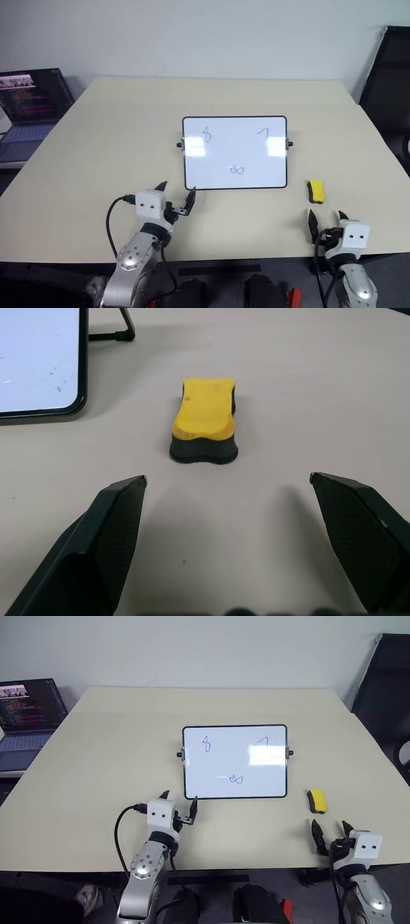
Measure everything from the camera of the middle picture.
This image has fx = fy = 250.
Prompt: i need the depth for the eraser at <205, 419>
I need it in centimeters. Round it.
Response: 13 centimeters

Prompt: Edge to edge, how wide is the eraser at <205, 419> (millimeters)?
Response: 31 millimeters

